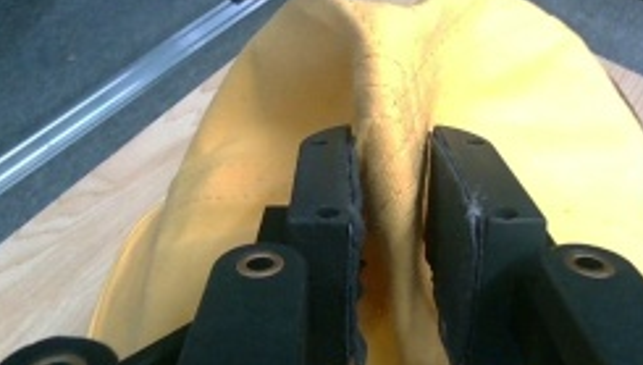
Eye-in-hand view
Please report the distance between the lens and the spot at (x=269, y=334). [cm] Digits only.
6.1
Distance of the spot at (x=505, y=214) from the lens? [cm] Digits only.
7.8
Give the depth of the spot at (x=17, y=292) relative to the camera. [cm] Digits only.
38.3
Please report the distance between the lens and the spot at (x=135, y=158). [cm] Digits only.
44.3
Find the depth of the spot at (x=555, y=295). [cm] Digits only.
6.7
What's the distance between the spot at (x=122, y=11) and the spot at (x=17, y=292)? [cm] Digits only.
122.2
